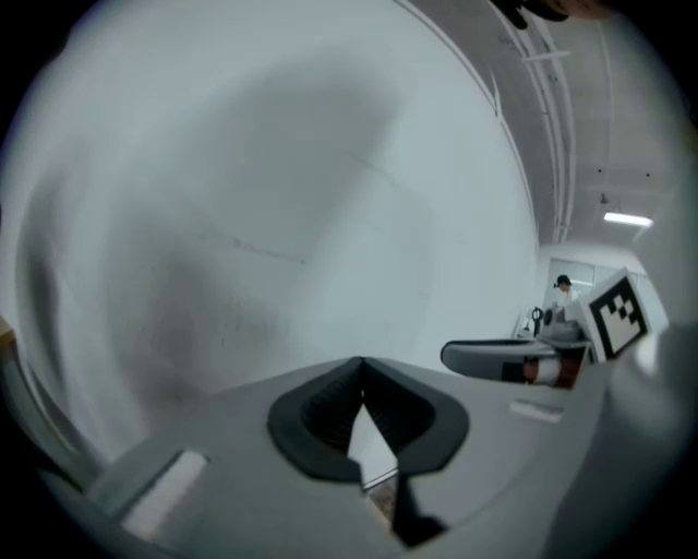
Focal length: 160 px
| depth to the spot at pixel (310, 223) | 8.2 inches |
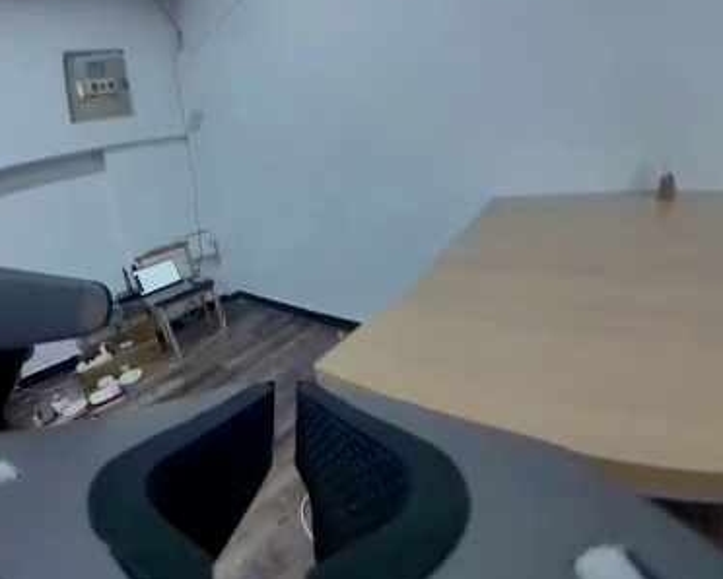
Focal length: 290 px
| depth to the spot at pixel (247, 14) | 45.3 inches |
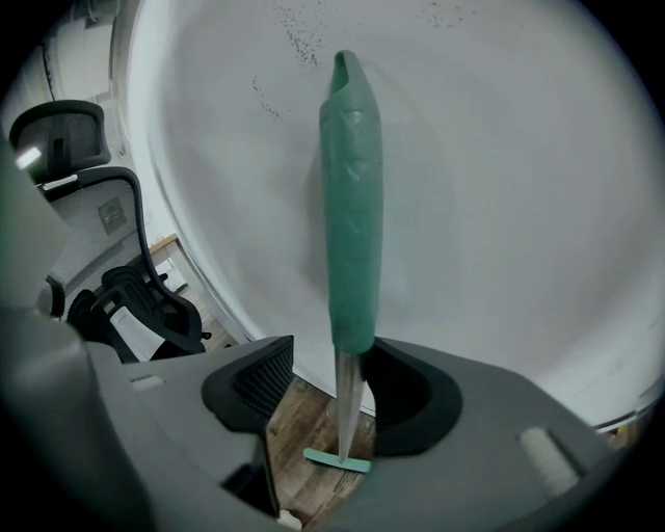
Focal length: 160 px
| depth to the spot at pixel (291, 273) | 6.2 inches |
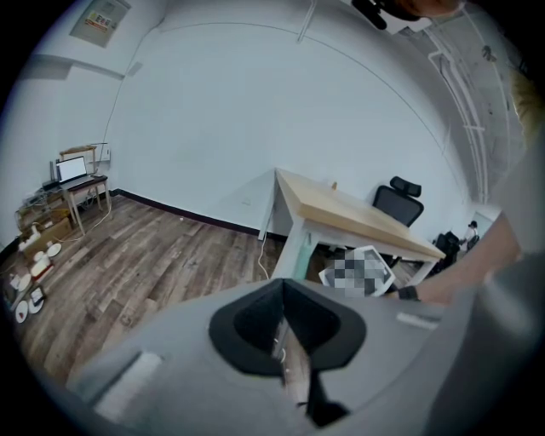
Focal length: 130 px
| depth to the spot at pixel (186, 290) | 24.3 inches |
